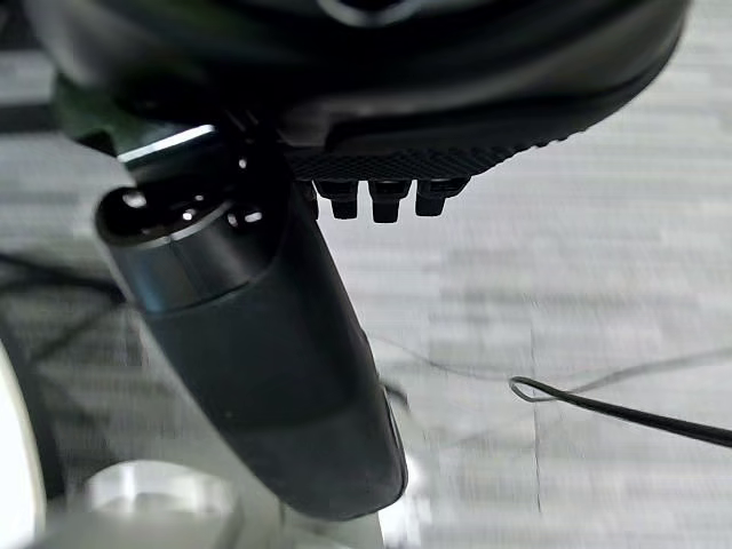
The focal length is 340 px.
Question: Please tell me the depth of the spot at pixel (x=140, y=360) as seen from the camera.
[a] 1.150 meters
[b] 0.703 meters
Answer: [b] 0.703 meters

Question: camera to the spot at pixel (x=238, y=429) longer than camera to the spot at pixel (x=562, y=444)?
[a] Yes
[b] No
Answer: [b] No

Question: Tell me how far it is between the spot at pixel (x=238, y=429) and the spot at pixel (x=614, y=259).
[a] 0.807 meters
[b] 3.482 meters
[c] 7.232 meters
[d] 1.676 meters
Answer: [a] 0.807 meters

